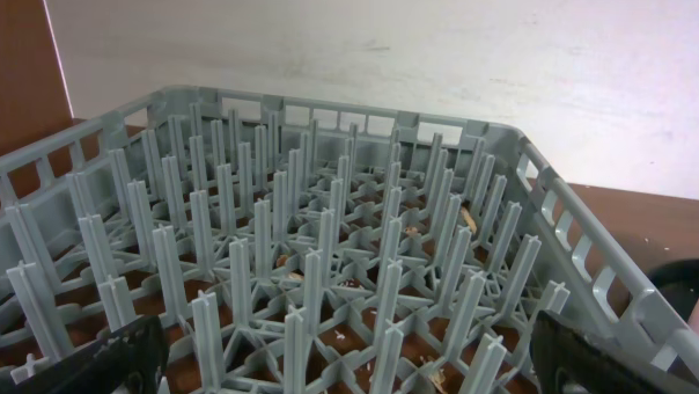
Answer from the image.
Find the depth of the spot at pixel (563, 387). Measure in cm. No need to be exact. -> 8 centimeters
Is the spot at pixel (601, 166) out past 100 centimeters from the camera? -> No
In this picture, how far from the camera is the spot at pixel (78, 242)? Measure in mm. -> 359 millimeters
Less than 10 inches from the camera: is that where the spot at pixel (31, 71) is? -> No
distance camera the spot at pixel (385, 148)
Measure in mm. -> 540 millimeters
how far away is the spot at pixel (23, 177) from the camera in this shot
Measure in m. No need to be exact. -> 0.46 meters
